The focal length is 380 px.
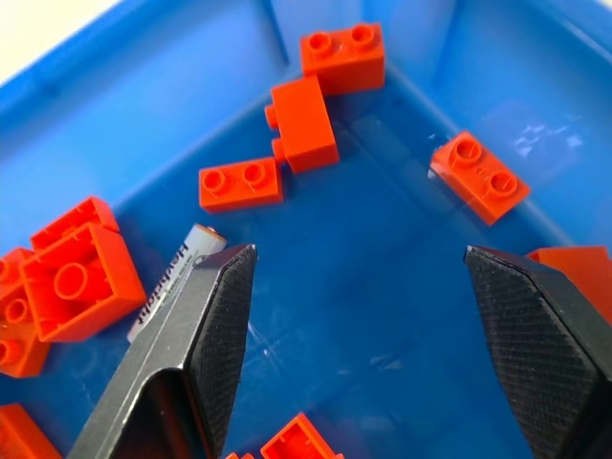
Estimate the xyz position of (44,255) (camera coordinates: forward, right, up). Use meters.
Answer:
(0.138, -0.095, -0.010)

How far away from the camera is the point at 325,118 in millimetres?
142

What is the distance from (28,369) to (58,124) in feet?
0.300

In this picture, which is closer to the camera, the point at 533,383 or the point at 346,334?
the point at 533,383

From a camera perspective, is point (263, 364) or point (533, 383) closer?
point (533, 383)

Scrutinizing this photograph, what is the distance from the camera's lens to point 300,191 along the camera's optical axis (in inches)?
5.88

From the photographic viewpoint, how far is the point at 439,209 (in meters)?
0.138

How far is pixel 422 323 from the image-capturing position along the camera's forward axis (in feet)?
0.419

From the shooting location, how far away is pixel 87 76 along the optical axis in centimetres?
11.9

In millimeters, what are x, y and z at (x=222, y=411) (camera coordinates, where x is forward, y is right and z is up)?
(72, -15, -35)

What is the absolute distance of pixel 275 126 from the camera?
149mm

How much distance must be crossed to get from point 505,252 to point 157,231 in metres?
0.127

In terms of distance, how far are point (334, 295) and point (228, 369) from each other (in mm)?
68

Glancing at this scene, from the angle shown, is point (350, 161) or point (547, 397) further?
point (350, 161)

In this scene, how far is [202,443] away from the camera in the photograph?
0.066 metres

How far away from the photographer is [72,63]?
0.113 meters

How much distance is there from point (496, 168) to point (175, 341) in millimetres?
120
